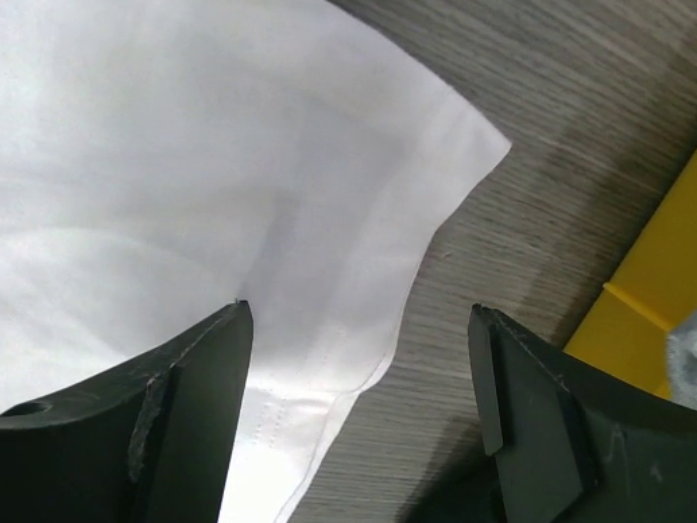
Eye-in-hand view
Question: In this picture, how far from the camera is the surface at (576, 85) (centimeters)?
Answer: 15.9 cm.

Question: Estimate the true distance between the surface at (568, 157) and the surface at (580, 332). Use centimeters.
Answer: 6.9 cm.

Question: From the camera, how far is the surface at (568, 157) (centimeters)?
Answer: 17.0 cm.

